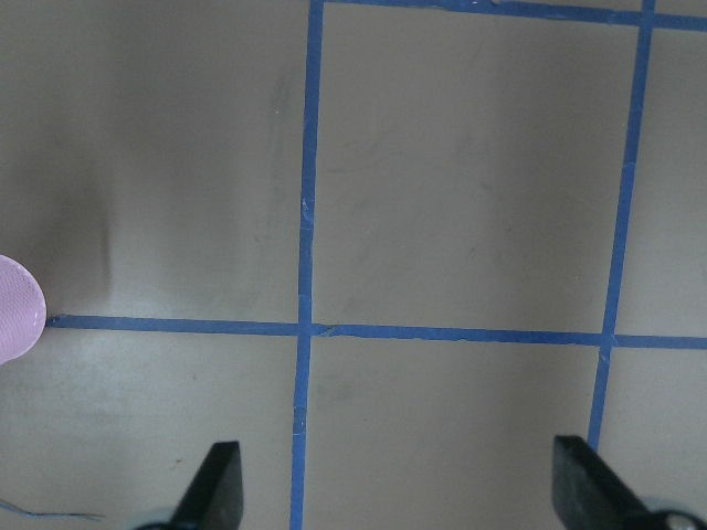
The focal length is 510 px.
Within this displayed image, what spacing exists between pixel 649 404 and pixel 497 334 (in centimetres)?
14.3

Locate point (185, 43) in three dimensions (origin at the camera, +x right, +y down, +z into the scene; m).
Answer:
(-0.118, -0.153, 0.354)

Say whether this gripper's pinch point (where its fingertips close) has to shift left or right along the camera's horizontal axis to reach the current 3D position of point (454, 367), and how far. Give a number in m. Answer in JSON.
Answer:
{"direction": "right", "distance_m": 0.066}

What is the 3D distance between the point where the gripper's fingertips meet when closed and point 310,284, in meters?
0.234

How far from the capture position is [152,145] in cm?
36.3

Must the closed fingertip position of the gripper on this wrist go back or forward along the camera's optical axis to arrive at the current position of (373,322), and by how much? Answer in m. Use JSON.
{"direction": "forward", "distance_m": 0.233}

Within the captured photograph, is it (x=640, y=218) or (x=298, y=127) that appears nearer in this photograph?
(x=298, y=127)

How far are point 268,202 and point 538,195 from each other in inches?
7.88

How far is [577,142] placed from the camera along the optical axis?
0.380 m

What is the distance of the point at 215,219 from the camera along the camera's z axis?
37.4cm

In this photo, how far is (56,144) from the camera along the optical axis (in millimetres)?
360

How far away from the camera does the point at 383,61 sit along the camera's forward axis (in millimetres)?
363

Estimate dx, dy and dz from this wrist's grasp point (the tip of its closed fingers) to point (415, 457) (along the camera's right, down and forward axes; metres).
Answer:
(0.037, 0.097, 0.254)

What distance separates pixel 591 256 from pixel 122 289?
0.354 metres

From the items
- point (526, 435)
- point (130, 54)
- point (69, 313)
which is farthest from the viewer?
point (526, 435)

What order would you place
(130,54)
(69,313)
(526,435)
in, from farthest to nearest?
(526,435)
(69,313)
(130,54)

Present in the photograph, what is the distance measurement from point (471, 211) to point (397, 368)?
133 millimetres

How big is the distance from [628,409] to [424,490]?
7.02 inches

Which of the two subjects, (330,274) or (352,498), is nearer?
(330,274)

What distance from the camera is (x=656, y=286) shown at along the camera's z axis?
401mm

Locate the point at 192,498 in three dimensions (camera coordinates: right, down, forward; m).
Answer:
(-0.036, 0.052, 0.115)

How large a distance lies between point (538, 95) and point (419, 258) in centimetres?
14.6

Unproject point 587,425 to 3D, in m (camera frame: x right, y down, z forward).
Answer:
(0.188, 0.131, 0.418)

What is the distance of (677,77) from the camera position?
37.6cm

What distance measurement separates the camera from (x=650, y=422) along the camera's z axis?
0.420 m

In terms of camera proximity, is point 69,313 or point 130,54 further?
point 69,313

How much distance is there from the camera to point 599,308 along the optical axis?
0.402m
